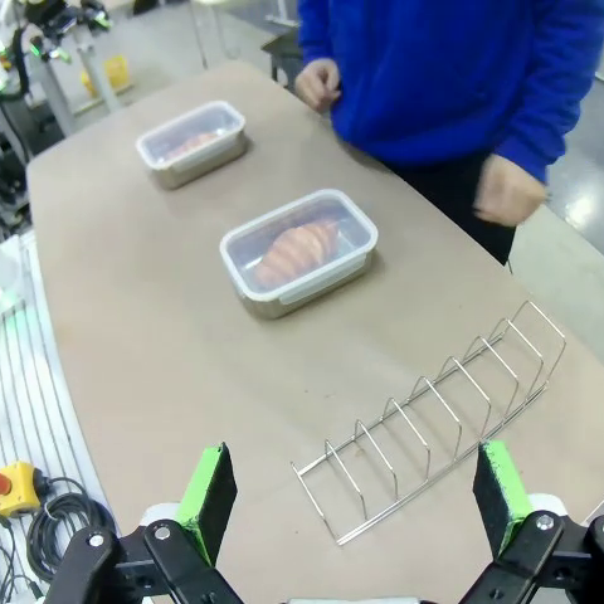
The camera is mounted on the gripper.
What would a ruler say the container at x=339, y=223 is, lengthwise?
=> around 19.7 centimetres
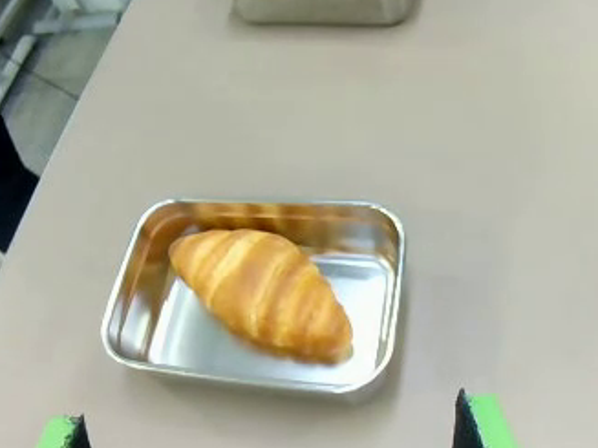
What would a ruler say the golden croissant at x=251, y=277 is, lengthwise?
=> around 12.4 centimetres
